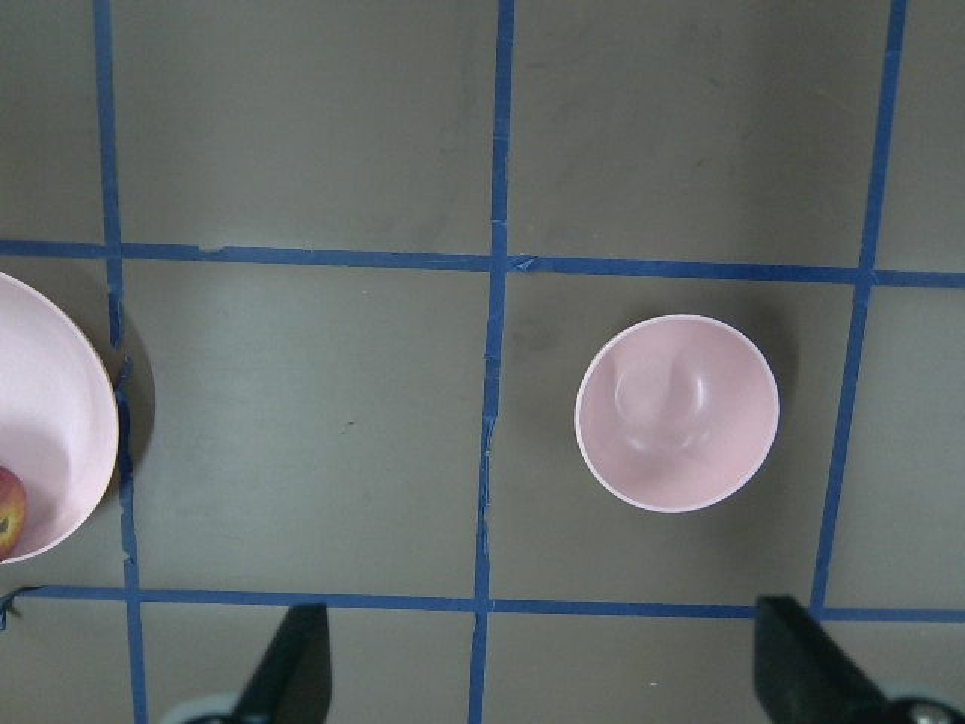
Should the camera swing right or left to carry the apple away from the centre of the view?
Right

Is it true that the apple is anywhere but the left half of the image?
No

